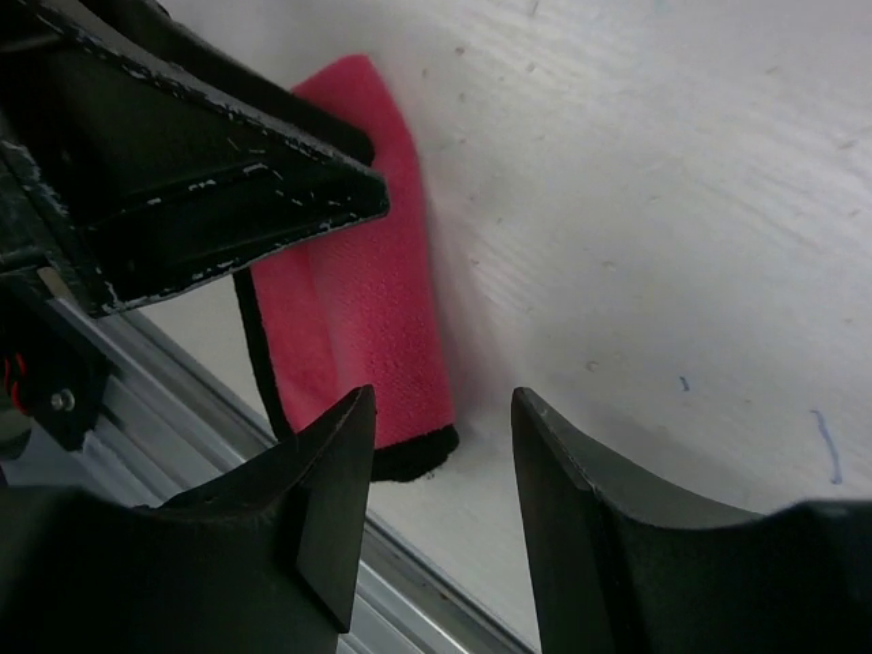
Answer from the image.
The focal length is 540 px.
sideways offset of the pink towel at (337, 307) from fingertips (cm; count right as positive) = -3.9
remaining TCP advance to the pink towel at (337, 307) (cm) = 5.3
